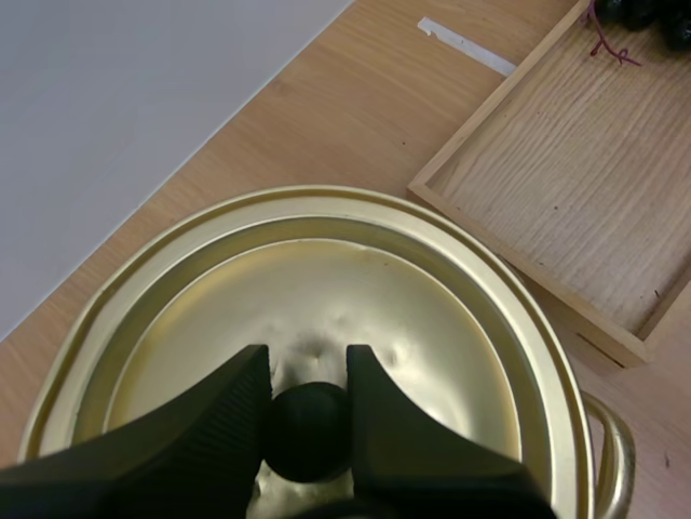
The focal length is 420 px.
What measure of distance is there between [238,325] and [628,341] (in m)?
0.196

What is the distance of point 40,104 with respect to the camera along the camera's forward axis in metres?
0.345

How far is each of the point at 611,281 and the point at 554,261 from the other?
0.033 m

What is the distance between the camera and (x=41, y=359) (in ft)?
0.893

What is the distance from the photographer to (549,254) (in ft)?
0.817

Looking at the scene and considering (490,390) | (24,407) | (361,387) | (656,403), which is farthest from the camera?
(24,407)

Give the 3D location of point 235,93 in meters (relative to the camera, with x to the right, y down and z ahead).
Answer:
(-0.091, -0.127, 0.323)

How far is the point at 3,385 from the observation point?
0.884ft

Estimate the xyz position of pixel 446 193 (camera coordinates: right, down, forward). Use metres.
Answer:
(0.059, -0.042, 0.268)

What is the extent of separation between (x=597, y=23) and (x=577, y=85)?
0.042 metres

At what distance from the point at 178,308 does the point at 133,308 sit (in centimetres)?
1.4

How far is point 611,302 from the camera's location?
0.236 metres

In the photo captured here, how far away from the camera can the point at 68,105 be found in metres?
0.341

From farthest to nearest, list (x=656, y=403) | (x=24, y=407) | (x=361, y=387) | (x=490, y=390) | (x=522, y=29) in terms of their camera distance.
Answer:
1. (x=522, y=29)
2. (x=24, y=407)
3. (x=656, y=403)
4. (x=490, y=390)
5. (x=361, y=387)

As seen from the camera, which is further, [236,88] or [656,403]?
[236,88]

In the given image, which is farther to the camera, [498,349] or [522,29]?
[522,29]

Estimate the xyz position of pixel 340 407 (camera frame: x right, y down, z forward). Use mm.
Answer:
(-3, 40, 113)

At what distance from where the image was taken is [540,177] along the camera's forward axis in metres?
0.264

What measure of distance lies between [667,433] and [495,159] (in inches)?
7.13

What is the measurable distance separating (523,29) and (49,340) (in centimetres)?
40.1

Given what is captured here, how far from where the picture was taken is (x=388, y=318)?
0.466 ft

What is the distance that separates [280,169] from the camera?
298mm

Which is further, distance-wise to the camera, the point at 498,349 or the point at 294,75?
the point at 294,75
